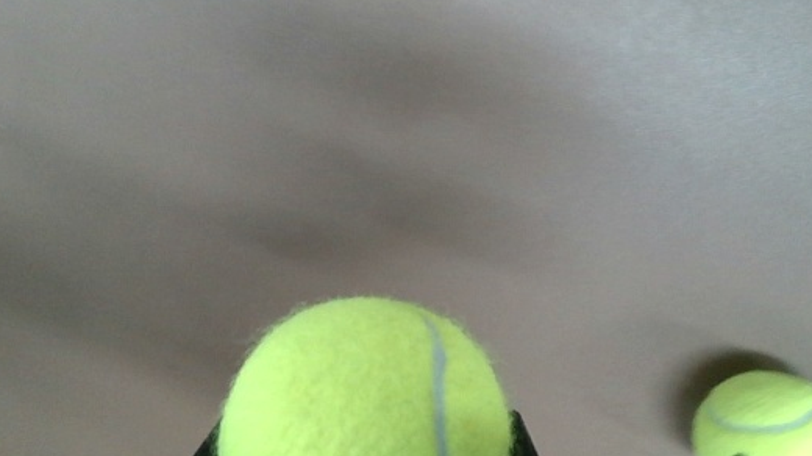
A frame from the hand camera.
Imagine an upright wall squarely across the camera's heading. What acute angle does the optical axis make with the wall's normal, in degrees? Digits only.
70
